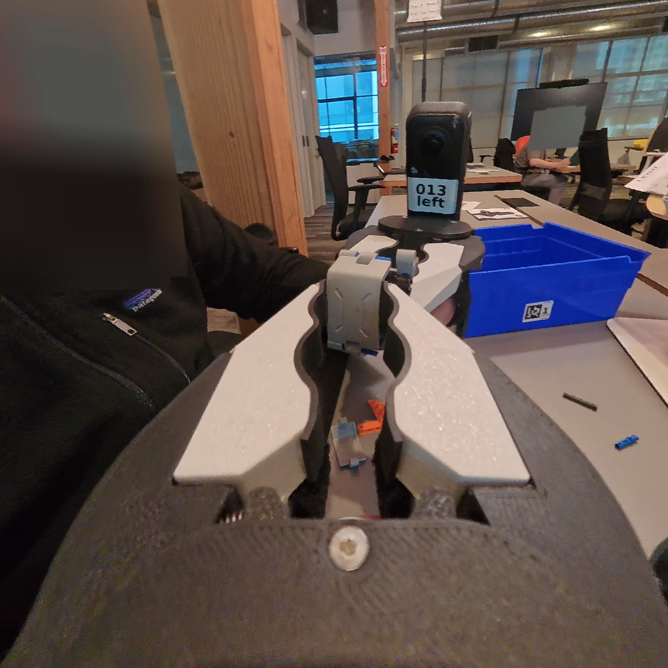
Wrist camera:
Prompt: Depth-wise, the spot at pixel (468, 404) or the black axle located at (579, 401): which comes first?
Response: spot at pixel (468, 404)

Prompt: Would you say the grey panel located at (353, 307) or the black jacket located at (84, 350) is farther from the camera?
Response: black jacket

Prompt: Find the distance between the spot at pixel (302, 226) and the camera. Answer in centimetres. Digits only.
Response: 89.4

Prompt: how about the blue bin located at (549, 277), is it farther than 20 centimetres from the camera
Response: yes

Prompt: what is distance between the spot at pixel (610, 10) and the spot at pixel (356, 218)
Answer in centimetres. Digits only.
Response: 570.4

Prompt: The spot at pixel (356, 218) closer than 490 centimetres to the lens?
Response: yes

